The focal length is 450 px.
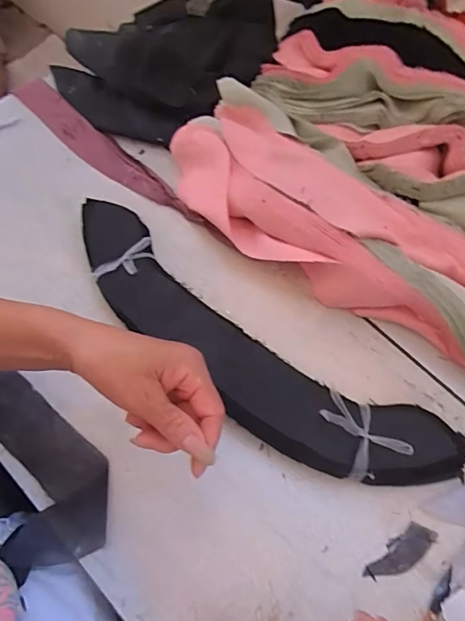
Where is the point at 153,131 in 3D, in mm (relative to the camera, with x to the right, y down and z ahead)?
(-89, -199, 553)

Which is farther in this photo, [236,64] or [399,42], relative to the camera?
[236,64]

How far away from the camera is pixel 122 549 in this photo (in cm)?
35.2

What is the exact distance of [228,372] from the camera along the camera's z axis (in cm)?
39.8

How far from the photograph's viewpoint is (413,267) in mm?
403

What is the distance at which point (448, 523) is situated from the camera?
35.4 cm

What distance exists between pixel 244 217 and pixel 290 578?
0.34m

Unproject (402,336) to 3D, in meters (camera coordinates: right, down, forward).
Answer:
(0.169, 0.028, 0.436)

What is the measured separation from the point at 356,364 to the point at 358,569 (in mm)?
183

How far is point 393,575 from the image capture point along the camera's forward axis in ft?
1.10

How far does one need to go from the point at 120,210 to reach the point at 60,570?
342 mm

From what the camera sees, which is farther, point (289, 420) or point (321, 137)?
point (321, 137)

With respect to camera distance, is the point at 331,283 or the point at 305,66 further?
the point at 305,66

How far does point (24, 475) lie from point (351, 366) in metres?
0.31

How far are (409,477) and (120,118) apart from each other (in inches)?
19.32

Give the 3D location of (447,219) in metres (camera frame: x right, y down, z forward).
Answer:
(0.215, -0.088, 0.452)

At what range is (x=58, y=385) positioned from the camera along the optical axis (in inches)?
16.74

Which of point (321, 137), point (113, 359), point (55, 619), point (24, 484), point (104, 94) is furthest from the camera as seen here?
point (104, 94)

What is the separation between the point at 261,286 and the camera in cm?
46.8

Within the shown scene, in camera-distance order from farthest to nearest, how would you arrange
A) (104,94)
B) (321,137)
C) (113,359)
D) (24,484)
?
(104,94) > (321,137) > (24,484) > (113,359)

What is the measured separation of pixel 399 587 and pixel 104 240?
0.41 m

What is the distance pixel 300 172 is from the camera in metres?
0.45

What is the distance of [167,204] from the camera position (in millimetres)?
519
